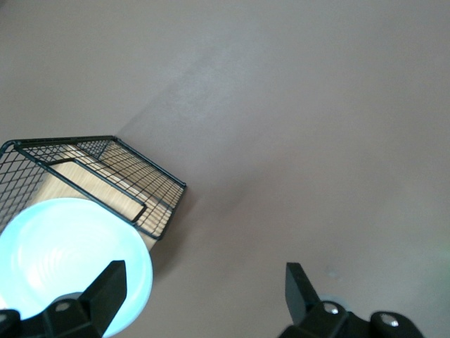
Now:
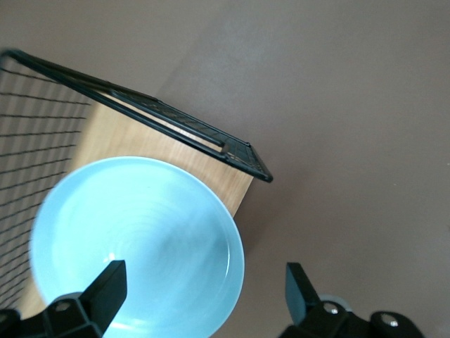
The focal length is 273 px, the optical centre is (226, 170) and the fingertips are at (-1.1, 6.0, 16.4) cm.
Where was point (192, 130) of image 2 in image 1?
[128, 186]
